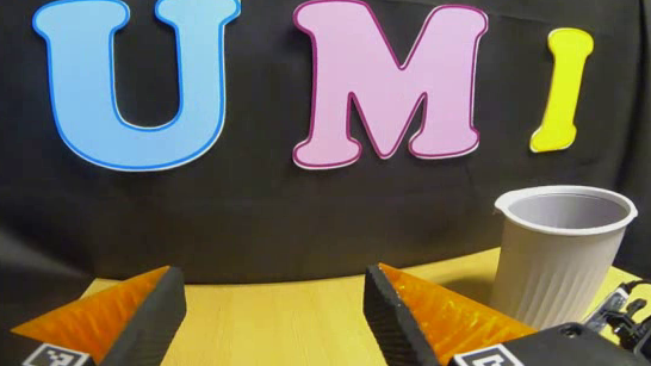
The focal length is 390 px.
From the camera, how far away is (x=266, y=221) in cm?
64.3

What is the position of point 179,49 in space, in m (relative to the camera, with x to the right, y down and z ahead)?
(-0.208, -0.212, 0.483)

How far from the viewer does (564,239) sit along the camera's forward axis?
0.429m

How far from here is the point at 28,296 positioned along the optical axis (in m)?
0.603

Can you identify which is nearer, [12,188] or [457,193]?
[12,188]

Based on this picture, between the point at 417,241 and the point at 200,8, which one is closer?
the point at 200,8

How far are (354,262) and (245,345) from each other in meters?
0.270

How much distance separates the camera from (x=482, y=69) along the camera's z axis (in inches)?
24.38

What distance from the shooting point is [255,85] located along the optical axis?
0.539 metres

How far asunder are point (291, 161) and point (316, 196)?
0.084 meters

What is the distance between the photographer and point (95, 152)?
0.510 metres

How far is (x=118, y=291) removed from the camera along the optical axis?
4.67 inches

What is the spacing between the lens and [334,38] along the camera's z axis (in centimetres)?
53.7

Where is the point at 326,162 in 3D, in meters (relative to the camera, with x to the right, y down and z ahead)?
(0.001, -0.036, 0.615)

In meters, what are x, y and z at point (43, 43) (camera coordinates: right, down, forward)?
(-0.426, -0.218, 0.423)

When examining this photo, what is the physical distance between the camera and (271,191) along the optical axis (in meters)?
0.617

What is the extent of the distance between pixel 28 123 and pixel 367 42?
0.569 meters

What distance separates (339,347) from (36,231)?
22.42 inches

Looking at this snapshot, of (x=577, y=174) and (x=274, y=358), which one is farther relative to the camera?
(x=577, y=174)

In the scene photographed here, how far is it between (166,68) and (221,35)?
9.9 cm

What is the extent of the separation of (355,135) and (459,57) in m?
0.237
